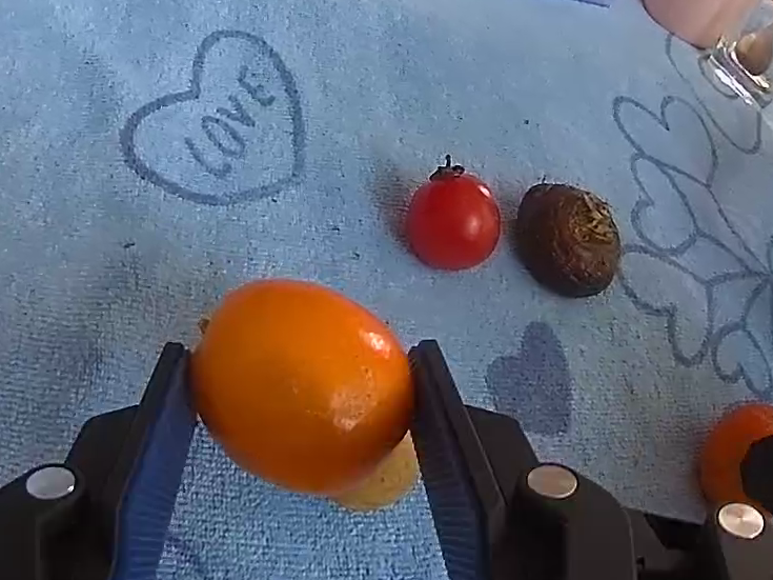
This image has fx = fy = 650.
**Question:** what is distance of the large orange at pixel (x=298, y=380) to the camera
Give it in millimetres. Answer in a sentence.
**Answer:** In this image, the depth of the large orange at pixel (x=298, y=380) is roughly 101 mm.

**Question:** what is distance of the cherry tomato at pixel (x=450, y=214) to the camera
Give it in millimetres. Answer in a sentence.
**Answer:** In this image, the depth of the cherry tomato at pixel (x=450, y=214) is roughly 183 mm.

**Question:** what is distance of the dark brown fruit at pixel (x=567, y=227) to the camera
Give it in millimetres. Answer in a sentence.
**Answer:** In this image, the depth of the dark brown fruit at pixel (x=567, y=227) is roughly 194 mm.

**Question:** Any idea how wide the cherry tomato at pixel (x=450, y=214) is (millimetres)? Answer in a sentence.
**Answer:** Edge to edge, the cherry tomato at pixel (x=450, y=214) spans 29 mm.

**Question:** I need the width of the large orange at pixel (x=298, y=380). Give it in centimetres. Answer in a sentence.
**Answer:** The physical width of the large orange at pixel (x=298, y=380) comes out to 3.8 cm.

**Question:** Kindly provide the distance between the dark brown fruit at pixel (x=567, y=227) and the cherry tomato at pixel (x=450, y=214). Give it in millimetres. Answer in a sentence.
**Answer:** The 3D distance between the dark brown fruit at pixel (x=567, y=227) and the cherry tomato at pixel (x=450, y=214) comes to 43 mm.

